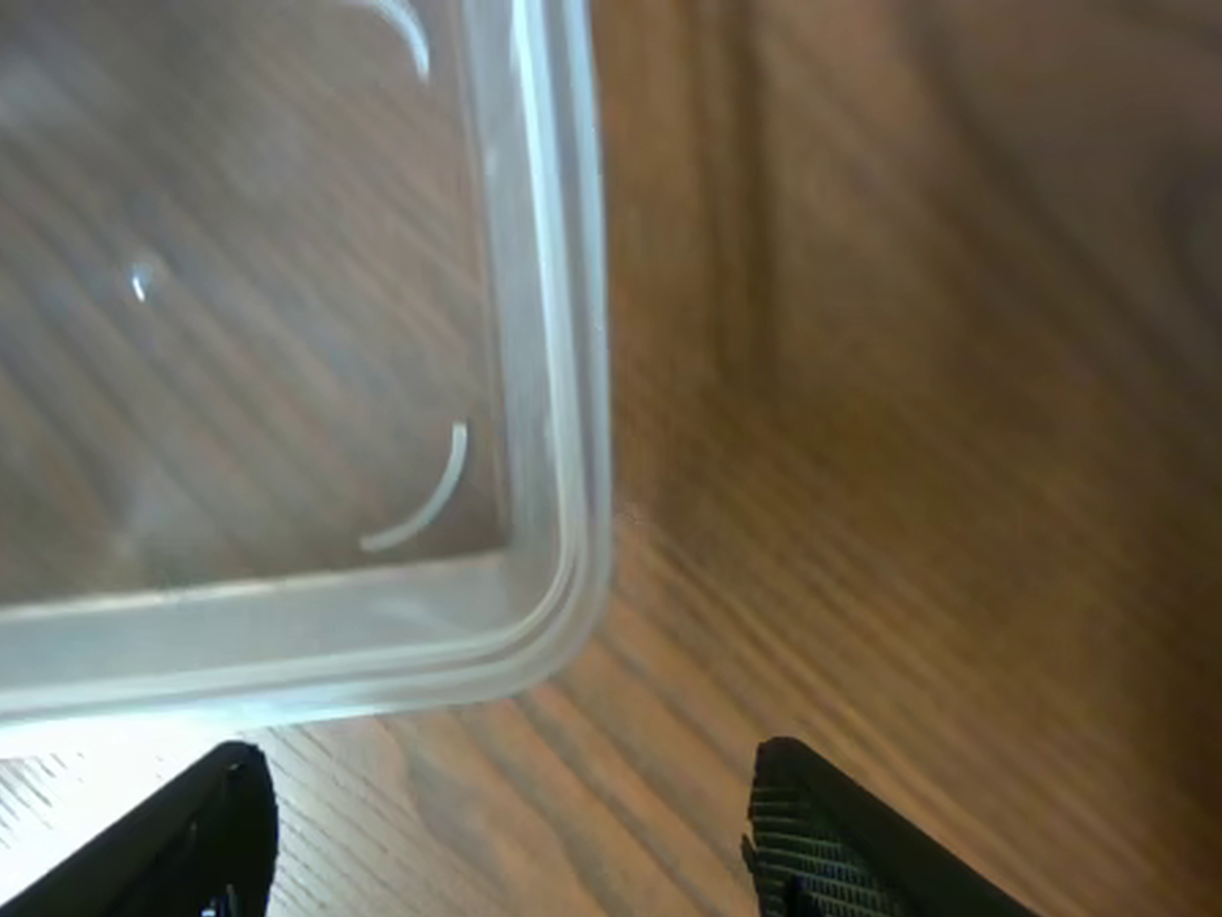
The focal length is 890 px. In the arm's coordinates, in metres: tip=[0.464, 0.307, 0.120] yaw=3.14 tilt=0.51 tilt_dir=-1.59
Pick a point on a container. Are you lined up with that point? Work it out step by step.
Container: at (118, 304)
Spot straight below the gripper: (493, 668)
Gap right in the image ≈ -0.094 m
Gap up in the image ≈ 0.090 m
Image right, in the arm's axes = (cos(yaw), sin(yaw)) = (cos(3.14), sin(3.14)) = (-1.000, 0.002)
Image up, in the arm's axes = (-sin(yaw), cos(yaw)) = (-0.002, -1.000)
Move = gap right × image right + gap up × image up = -0.094 × (-1.000, 0.002) + 0.090 × (-0.002, -1.000) = (0.094, -0.090) m
New position = tip + move = (0.464, 0.307) + (0.094, -0.090) = (0.558, 0.217) m
Distance to move = √(0.094² + (-0.090)²) = 0.130 m
Lined up (within 0.02 m)? 0.130 ≥ 0.02, so no
